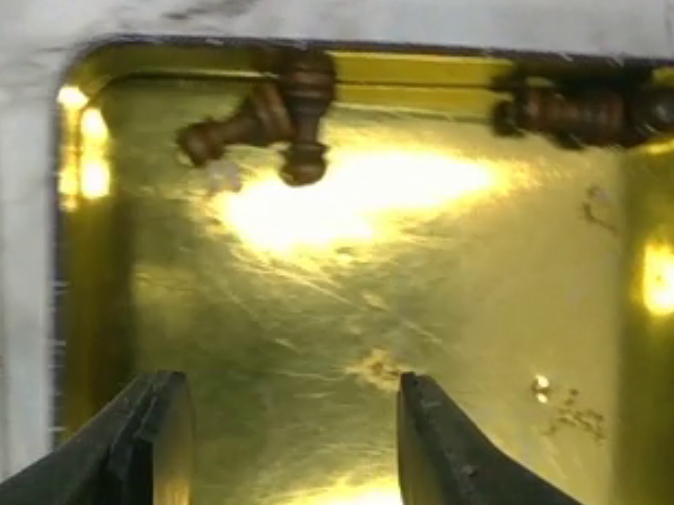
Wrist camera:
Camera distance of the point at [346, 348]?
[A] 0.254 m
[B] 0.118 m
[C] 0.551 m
A
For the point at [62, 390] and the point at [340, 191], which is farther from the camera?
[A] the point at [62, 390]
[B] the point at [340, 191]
B
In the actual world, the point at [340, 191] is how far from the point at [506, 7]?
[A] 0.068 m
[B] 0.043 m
A
